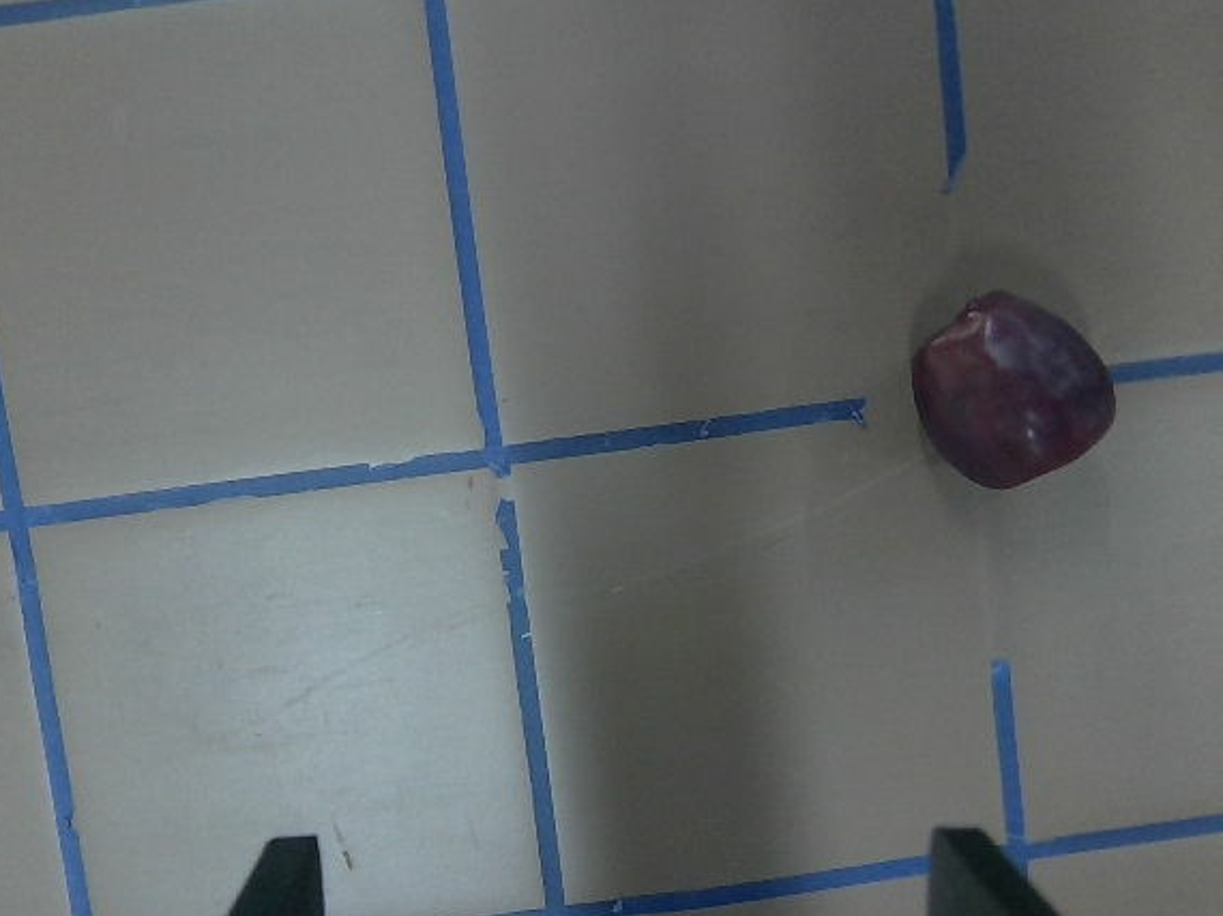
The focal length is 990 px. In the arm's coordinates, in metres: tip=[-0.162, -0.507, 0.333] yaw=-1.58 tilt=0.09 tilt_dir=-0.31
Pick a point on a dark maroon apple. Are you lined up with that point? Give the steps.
Dark maroon apple: pixel (1011, 385)
Going straight down, the gripper lands at: (555, 592)
Gap right in the picture ≈ 0.201 m
Gap up in the picture ≈ 0.096 m
Picture right, in the arm's axes = (cos(yaw), sin(yaw)) = (cos(-1.58), sin(-1.58)) = (-0.009, -1.000)
Picture up, in the arm's axes = (-sin(yaw), cos(yaw)) = (1.000, -0.009)
Move = gap right * picture right + gap up * picture up = 0.201 * (-0.009, -1.000) + 0.096 * (1.000, -0.009) = (0.094, -0.202) m
New position = tip + move = (-0.162, -0.507) + (0.094, -0.202) = (-0.068, -0.709) m
Length of the move = sqrt(0.094^2 + (-0.202)^2) = 0.223 m
Lined up (within 0.02 m)? 0.223 >= 0.02, so no
